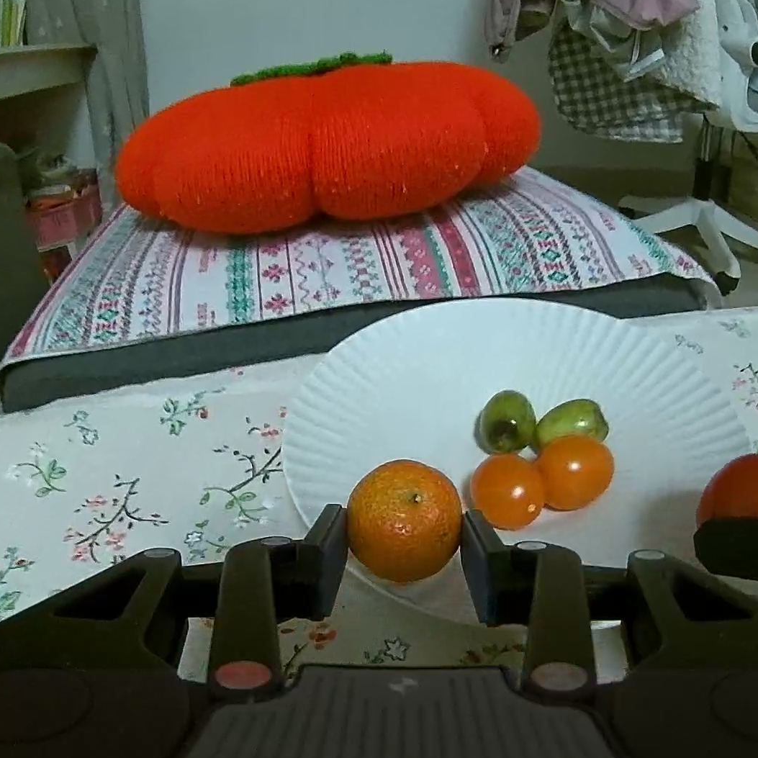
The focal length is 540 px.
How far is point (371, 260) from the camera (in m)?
0.35
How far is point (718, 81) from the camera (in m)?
0.78
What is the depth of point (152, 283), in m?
0.34
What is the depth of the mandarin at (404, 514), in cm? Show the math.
True size: about 3.5 cm
Opposite edges: (397, 460), (413, 581)
Apparent size = sqrt((413 - 397)^2 + (581 - 460)^2) = 122 px
Distance from the camera = focal length * true size / apparent size = 540 * 3.5 / 122 = 15.5 cm
